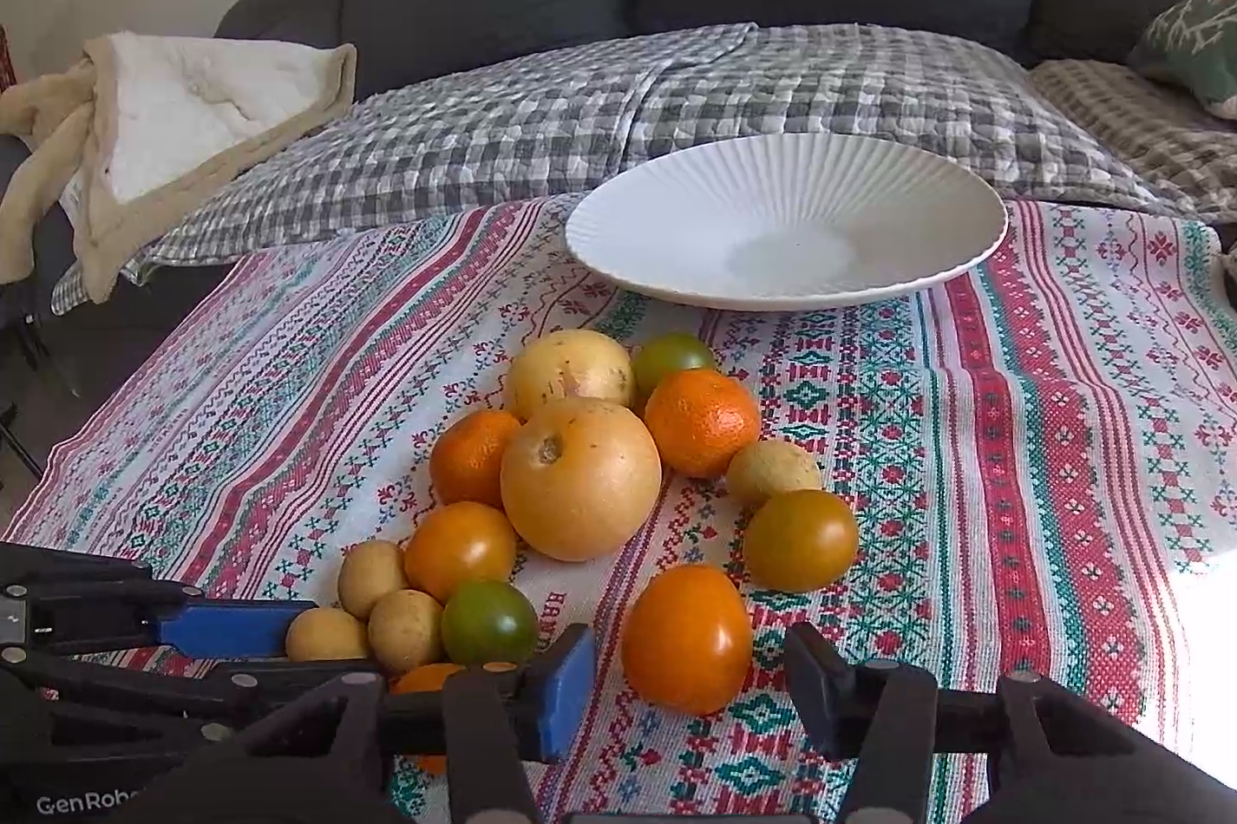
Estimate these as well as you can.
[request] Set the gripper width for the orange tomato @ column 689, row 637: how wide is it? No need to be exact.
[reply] Approximately 3 cm
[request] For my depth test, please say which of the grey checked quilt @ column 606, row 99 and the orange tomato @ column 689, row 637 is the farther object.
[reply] The grey checked quilt
